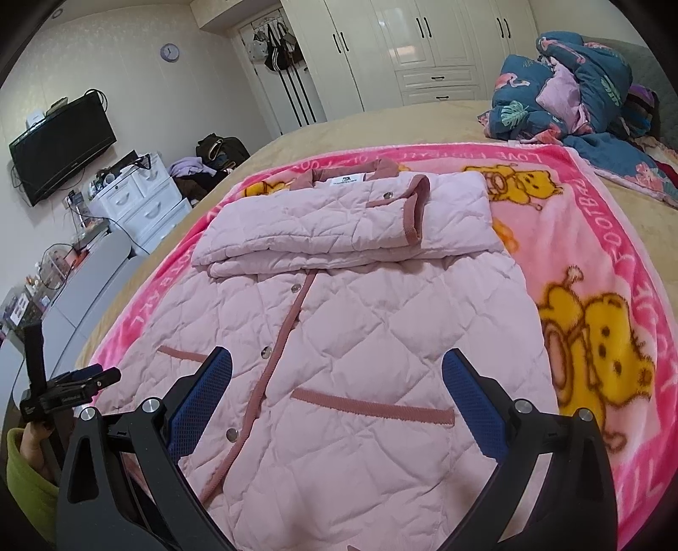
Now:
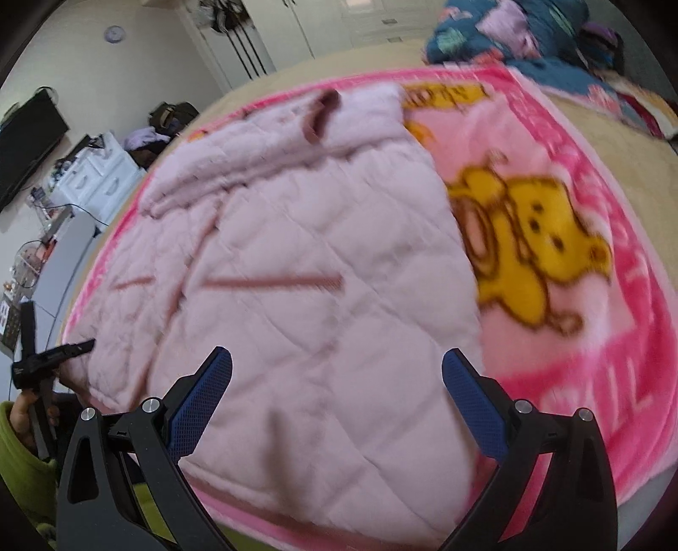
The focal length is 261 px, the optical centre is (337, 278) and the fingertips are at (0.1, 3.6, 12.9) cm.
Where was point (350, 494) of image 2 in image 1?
out of view
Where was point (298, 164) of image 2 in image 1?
[391, 262]
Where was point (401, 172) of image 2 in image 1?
[501, 296]
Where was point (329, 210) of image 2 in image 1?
[435, 332]
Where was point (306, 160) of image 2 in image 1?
[400, 260]
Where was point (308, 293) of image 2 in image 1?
[422, 426]
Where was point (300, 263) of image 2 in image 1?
[410, 391]
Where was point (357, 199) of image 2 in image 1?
[462, 324]
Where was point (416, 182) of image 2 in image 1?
[517, 311]
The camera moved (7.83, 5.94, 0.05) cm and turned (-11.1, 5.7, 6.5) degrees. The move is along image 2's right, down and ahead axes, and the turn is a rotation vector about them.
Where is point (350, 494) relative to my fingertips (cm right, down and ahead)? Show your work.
Same point in image 1: out of view, so can't triangulate
Depth ~ 9.8 cm
Right of the camera ~ 0.7 cm
Down from the camera ~ 11.0 cm
Offset = (right, down, depth) - fingertips = (0.7, 11.0, 9.8) - (0.1, 3.6, 12.9) = (0.6, 7.4, -3.1) cm
Between the fingers? no
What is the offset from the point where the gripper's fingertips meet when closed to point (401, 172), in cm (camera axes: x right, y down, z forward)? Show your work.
Same point in image 1: (501, 296)
Lens distortion: too large to triangulate
Depth ~ 23.7 cm
Right of the camera ~ 6.4 cm
Down from the camera ~ -10.5 cm
Offset = (right, down, depth) - fingertips = (6.4, -10.5, 23.7) - (0.1, 3.6, 12.9) = (6.3, -14.1, 10.8) cm
Between the fingers? no
